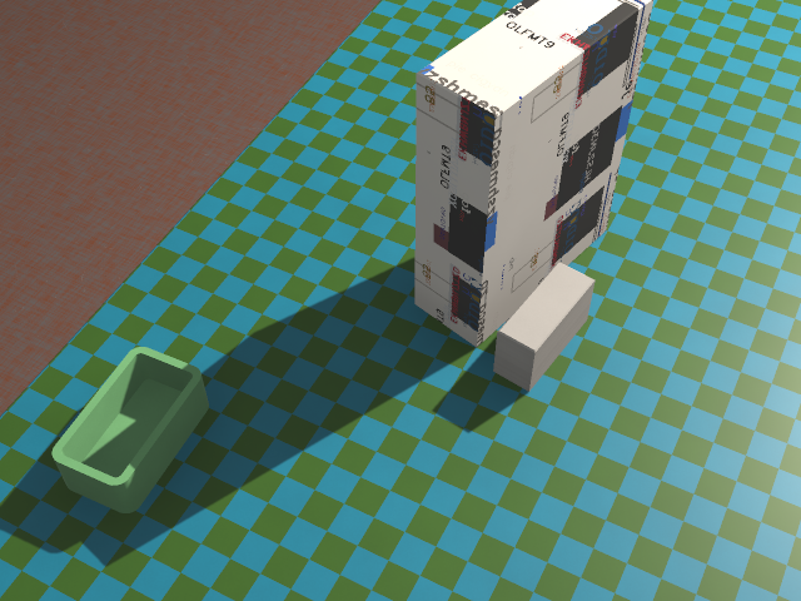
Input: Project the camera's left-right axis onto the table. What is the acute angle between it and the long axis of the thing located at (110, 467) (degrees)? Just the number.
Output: 65
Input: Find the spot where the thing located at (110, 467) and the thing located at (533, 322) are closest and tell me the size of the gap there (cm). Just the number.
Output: 15
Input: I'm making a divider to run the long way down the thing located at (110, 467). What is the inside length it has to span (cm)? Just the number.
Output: 7
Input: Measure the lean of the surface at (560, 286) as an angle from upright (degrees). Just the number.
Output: 90
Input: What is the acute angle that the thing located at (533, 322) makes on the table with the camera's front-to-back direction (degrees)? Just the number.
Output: 37
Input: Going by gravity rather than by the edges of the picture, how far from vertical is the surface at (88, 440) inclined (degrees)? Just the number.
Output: 1
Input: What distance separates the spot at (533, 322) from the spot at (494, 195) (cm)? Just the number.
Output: 8
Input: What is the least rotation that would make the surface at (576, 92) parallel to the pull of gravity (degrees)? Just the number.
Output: 0
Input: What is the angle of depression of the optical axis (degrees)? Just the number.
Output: 50
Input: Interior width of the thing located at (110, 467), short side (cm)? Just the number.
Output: 3
